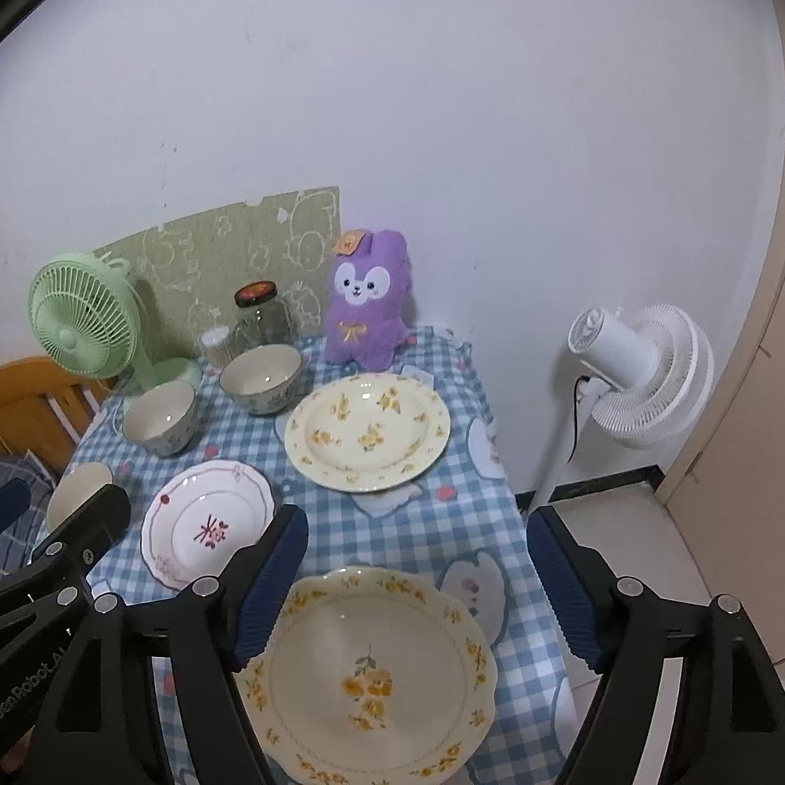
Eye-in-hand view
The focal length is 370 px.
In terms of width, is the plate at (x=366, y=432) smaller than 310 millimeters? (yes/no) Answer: yes
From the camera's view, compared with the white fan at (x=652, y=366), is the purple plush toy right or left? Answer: left
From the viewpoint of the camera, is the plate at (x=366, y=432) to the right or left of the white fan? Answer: left
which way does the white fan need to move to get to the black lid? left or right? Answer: left
